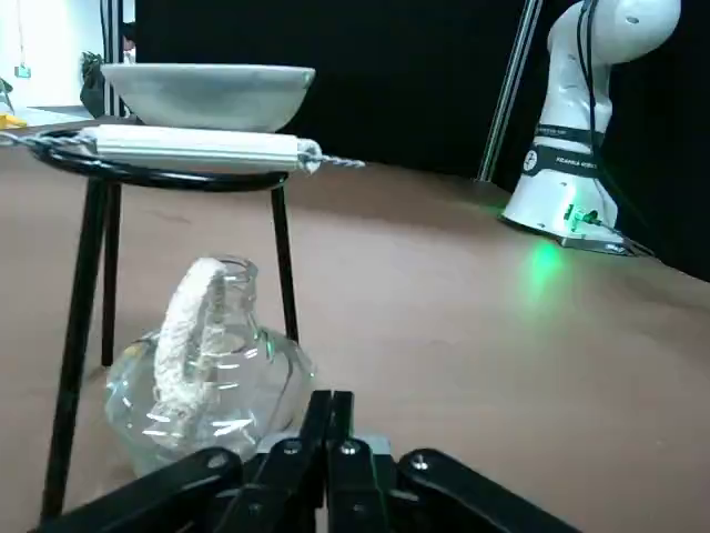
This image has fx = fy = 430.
measured depth of the shallow white crucible seen at [208, 94] (cm) = 12.0
lens-to-white clay triangle seen at [198, 148] distance (cm) = 12.4
front-most of the surface at [298, 219], the surface at [225, 138] = surface at [225, 138]
